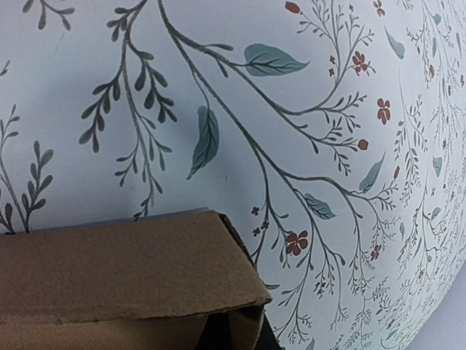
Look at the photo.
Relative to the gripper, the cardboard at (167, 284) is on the left.
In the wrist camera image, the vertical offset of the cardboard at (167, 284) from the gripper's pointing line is 3.3cm up.
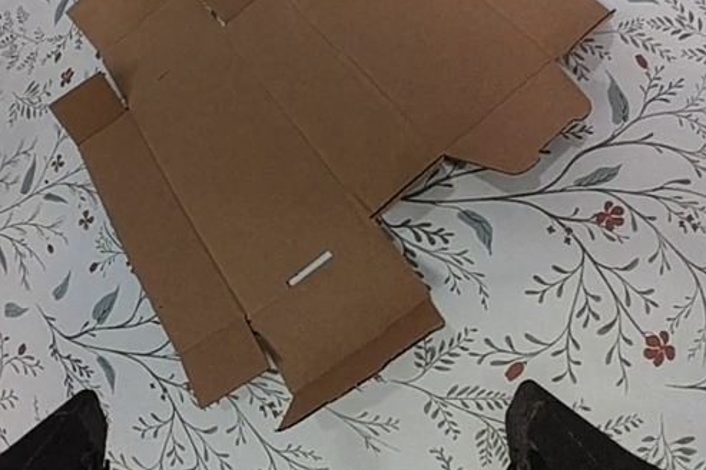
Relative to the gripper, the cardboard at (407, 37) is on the right.
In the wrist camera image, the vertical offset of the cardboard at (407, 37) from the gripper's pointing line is 3.9cm up.
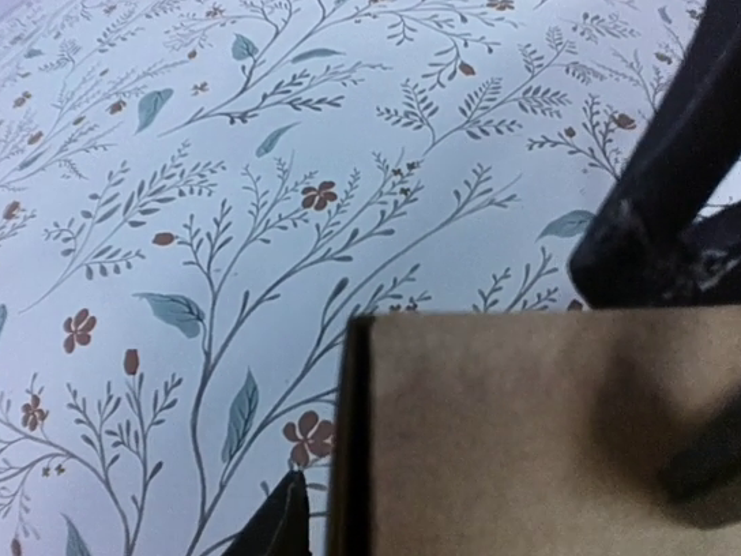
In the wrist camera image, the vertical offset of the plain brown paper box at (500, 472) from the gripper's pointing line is 5.4cm up.
